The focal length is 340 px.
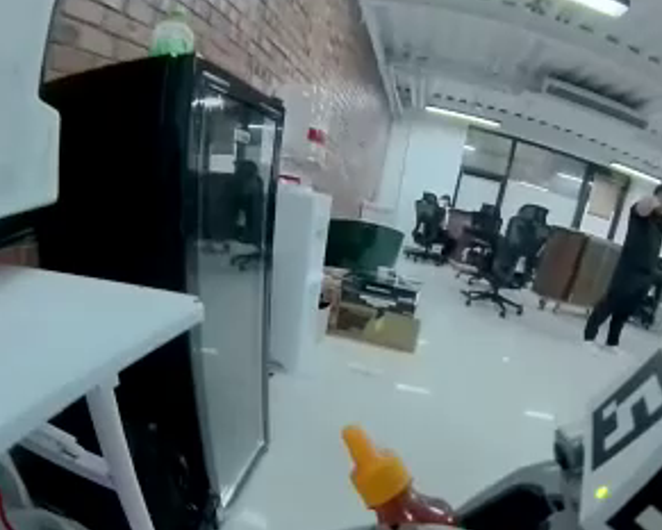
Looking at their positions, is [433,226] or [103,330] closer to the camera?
[103,330]

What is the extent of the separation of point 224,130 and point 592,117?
5192 mm

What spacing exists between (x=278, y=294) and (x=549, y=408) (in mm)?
1547

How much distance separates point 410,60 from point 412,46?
0.965ft

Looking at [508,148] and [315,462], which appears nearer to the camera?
[315,462]

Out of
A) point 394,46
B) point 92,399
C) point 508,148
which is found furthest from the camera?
point 508,148

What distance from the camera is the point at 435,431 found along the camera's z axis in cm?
126.1

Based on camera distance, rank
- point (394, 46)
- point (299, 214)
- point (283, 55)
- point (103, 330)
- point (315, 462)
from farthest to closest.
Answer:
point (394, 46), point (283, 55), point (299, 214), point (315, 462), point (103, 330)

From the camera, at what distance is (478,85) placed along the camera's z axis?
4.14 m

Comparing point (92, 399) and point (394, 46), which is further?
point (394, 46)

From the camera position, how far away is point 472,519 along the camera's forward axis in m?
0.18

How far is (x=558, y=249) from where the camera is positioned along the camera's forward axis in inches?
136.54

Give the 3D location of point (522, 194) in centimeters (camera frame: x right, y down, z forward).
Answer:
(281.3, -119.1, 482.7)

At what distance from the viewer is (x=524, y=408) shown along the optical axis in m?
1.50

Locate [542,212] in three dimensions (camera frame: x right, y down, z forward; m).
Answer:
(1.949, -0.584, 2.944)

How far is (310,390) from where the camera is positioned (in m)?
1.45

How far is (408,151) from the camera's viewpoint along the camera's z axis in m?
5.12

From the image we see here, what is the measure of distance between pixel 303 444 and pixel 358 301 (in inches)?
42.17

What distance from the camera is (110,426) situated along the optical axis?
333mm

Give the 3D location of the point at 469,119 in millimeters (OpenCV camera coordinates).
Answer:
(1946, -2229, 4864)

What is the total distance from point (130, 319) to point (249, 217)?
21.28 inches

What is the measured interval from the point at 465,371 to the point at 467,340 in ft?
1.84

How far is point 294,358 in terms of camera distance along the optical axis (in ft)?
5.13
